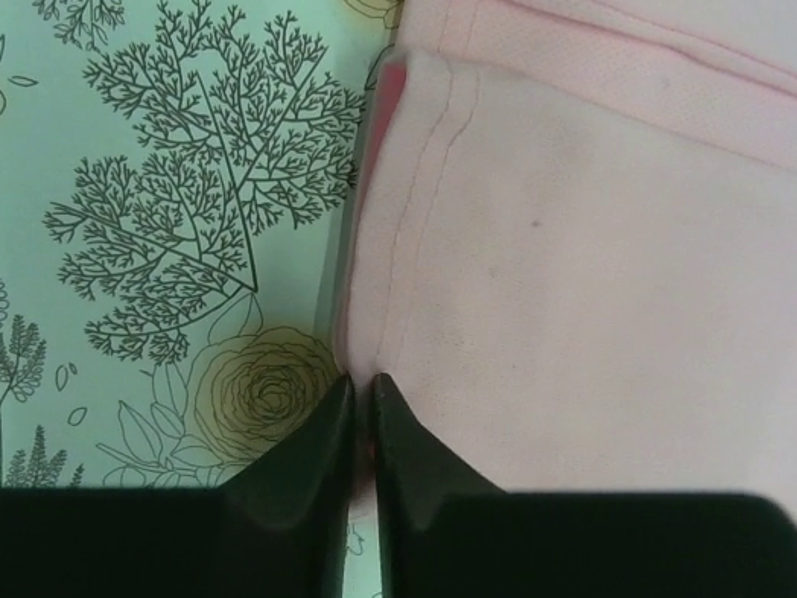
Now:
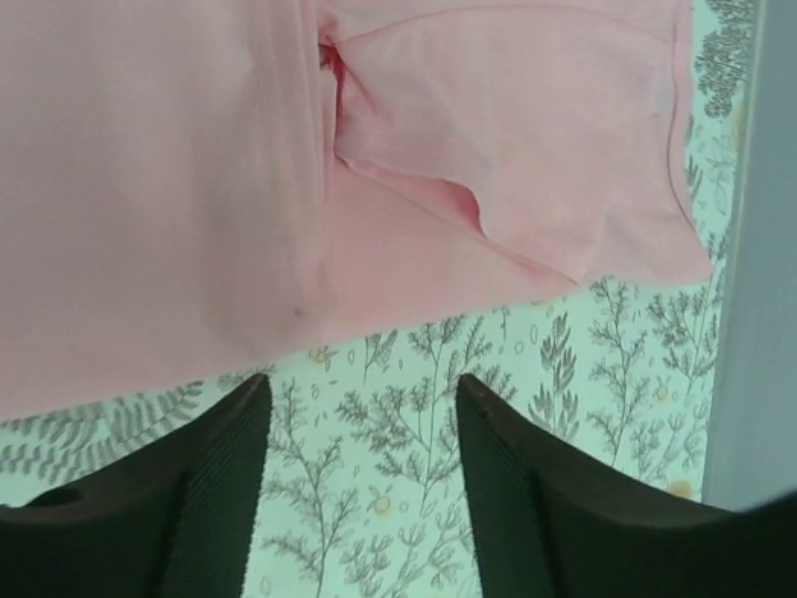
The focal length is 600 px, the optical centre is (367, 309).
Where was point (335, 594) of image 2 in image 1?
out of view
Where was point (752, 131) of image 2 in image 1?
out of view
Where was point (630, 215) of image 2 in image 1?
out of view
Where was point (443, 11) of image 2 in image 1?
out of view
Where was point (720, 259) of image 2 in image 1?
out of view
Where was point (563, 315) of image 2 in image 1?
out of view
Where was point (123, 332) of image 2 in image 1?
out of view
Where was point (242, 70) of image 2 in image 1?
out of view
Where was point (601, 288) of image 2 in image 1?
out of view
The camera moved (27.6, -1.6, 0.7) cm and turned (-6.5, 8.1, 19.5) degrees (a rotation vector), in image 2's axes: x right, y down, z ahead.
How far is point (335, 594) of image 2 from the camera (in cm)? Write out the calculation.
Match in image 1: out of view, so can't triangulate
Depth by eye ≈ 31.5 cm
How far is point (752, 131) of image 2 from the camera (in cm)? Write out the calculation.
Match in image 1: out of view, so can't triangulate
Depth by eye ≈ 36.0 cm
